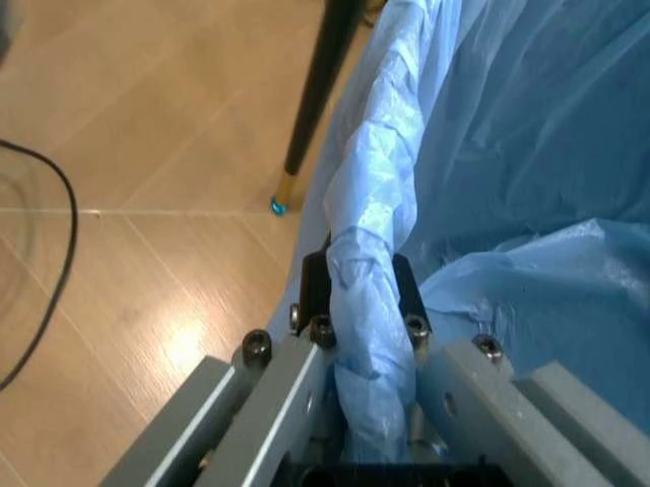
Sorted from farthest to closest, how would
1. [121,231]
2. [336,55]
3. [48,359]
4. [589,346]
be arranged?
[121,231], [48,359], [336,55], [589,346]

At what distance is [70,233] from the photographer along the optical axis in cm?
52.9

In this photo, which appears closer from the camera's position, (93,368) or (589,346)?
(589,346)

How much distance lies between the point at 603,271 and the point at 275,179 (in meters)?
0.53

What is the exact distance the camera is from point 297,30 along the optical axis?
2.467 feet

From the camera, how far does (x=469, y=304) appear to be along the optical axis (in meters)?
0.23

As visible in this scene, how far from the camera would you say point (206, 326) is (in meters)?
0.55

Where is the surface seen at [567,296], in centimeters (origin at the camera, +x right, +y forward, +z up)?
(15.0, 20.2, -2.5)

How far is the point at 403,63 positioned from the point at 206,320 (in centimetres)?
50.7

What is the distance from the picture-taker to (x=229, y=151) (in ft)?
2.09

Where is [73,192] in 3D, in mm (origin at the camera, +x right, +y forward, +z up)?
(-421, 547, 64)

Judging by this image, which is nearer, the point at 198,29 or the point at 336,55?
the point at 336,55

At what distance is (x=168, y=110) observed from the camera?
24.67 inches

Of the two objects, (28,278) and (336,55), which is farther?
(28,278)

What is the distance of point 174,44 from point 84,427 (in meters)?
0.54

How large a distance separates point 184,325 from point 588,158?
1.758ft

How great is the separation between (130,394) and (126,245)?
18.2cm

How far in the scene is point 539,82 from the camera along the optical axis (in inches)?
7.06

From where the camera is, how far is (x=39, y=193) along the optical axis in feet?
1.75

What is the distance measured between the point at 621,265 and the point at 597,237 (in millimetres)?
16

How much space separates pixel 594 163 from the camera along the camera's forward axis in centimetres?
18.5

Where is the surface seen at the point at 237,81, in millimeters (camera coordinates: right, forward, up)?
(-181, 680, 251)

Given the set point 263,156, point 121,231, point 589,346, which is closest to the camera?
point 589,346
